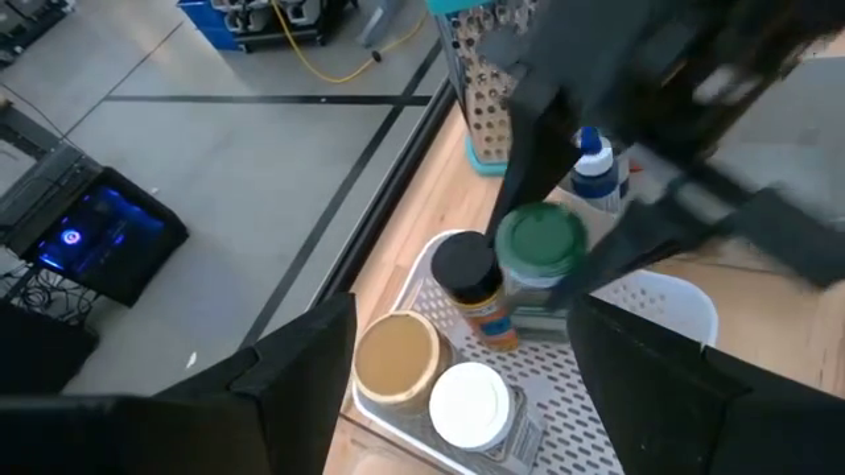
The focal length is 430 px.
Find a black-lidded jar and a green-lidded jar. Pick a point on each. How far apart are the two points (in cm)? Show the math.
Black-lidded jar: at (465, 265), depth ≈ 27.6 cm
Green-lidded jar: at (541, 232), depth ≈ 21.3 cm
Difference in the image plane ≈ 3.8 cm
Depth difference = 27.6 - 21.3 = 6.3 cm
Straight-line distance = sqrt(difference in the image plane^2 + depth difference^2) = sqrt(3.8^2 + 6.3^2) = 7.4 cm
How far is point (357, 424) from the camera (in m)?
0.361
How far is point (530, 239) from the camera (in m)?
0.214
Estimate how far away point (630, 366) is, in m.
0.079
